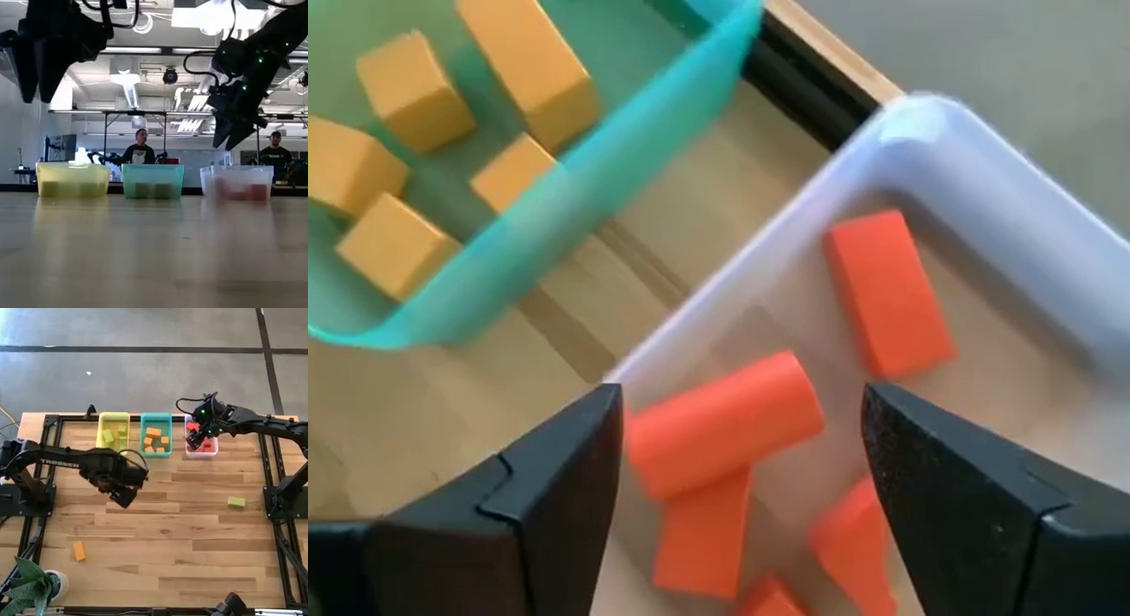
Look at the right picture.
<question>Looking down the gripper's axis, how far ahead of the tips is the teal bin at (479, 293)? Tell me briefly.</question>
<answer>Approximately 8.7 cm.</answer>
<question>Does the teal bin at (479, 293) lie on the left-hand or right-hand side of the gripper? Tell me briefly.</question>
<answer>Looks like left.</answer>
